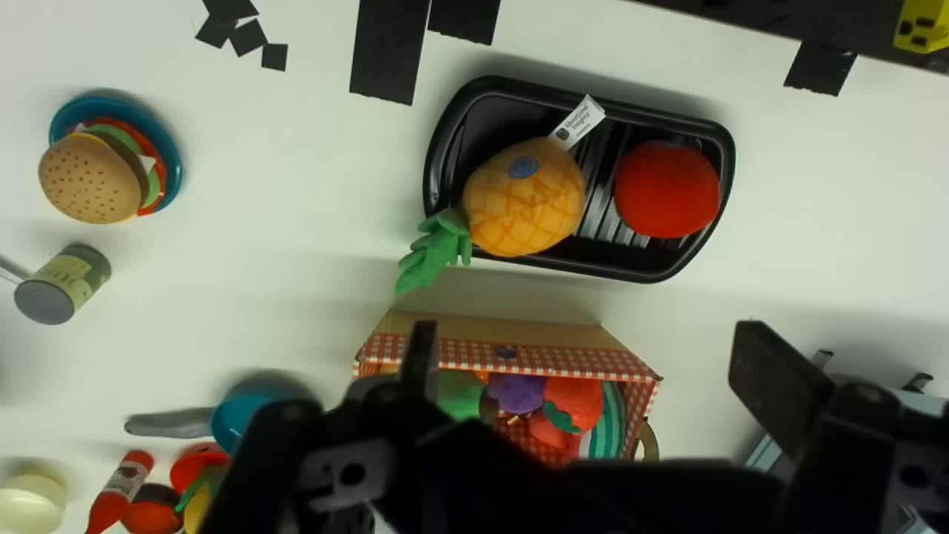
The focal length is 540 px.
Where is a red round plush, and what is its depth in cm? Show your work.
Position in the image: (666, 191)
Opposite edges: (613, 190), (720, 190)
Size in pixels = 720 - 613 = 107 px
Real size ≈ 8.0 cm
Distance = focal length * real size / size in pixels = 540 * 8.0 / 107 = 40.4 cm
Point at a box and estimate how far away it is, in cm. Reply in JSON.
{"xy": [549, 360], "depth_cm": 47.6}
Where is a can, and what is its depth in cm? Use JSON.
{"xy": [62, 283], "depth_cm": 44.9}
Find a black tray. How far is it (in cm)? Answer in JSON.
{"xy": [646, 274], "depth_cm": 50.1}
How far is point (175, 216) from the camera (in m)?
0.483
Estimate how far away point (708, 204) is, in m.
0.418
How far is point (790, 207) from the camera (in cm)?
50.6
